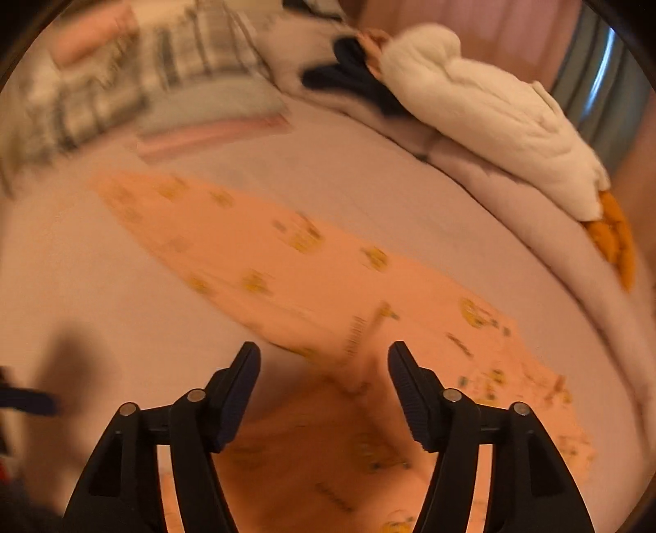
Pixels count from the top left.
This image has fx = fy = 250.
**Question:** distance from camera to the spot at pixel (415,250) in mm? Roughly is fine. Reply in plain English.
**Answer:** It's 270 mm away.

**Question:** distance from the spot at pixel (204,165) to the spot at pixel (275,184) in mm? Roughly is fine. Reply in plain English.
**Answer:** Roughly 121 mm.

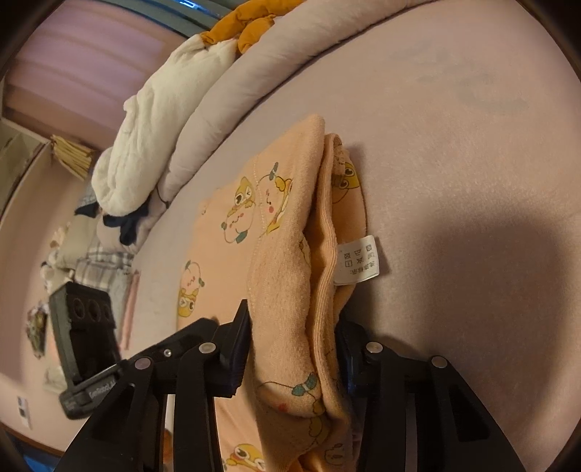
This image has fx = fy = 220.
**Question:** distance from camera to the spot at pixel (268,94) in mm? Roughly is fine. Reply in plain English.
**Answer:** It's 285 mm away.

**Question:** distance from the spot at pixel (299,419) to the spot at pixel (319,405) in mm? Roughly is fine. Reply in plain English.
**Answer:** Roughly 10 mm.

